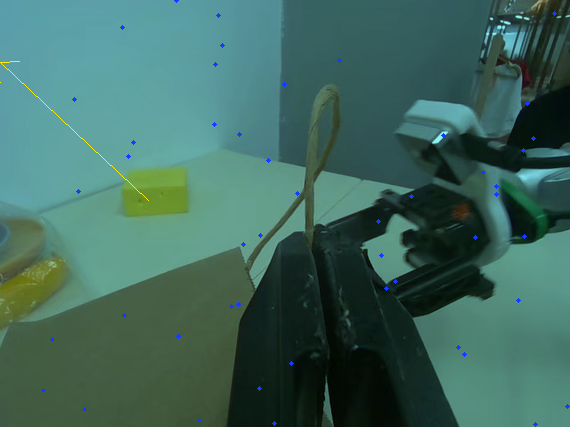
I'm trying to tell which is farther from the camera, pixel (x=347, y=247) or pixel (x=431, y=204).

Pixel (x=431, y=204)

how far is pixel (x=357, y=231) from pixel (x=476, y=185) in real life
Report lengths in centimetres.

About 7.8cm

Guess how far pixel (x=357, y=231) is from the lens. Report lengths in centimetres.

About 24.1cm

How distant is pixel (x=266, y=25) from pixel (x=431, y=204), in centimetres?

About 84.9cm

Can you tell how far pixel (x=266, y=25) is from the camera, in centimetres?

About 90.4cm

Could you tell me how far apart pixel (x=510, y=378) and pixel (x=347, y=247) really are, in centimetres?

About 30.5cm

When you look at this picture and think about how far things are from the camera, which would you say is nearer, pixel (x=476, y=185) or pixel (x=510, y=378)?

Pixel (x=476, y=185)

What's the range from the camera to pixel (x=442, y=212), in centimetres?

About 21.7cm

